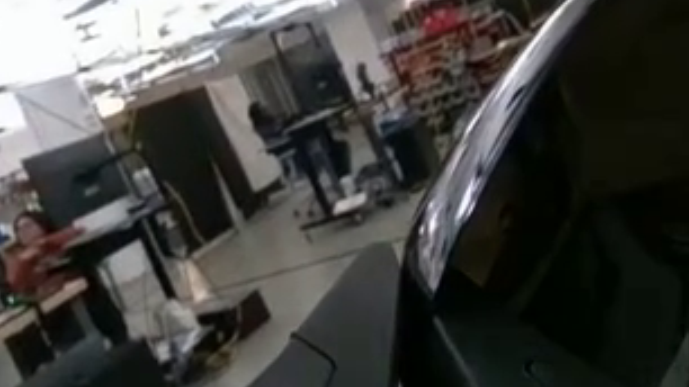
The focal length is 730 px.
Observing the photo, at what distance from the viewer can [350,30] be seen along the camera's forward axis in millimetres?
5424

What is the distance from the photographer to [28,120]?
4614 mm

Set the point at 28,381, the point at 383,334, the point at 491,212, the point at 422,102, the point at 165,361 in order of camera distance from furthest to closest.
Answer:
the point at 422,102 → the point at 165,361 → the point at 28,381 → the point at 491,212 → the point at 383,334

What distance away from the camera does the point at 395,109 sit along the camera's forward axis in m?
5.470

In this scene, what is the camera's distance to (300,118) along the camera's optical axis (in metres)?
5.459

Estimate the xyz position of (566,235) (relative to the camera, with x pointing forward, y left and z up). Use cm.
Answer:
(12.2, -3.7, -0.7)

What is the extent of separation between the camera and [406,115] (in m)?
5.460

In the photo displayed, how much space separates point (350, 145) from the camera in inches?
216.82

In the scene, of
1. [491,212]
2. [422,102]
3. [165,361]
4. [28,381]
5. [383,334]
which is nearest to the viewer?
[383,334]

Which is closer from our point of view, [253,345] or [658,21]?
[658,21]

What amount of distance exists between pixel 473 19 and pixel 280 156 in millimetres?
1756

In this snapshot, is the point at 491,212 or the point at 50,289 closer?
the point at 491,212

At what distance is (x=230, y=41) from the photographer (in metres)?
5.347

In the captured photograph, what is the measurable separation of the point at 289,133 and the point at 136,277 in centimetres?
168.9

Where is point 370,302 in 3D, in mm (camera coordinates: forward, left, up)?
(85, -3, -13)

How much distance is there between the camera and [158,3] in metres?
5.205

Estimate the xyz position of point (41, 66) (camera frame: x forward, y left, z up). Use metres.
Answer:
(4.760, 1.999, 0.842)

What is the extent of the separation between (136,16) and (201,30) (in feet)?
1.542

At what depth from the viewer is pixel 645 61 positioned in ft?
0.381

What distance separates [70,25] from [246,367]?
2647 mm

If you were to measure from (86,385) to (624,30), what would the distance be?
133.24 inches

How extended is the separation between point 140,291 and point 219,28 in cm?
209.7
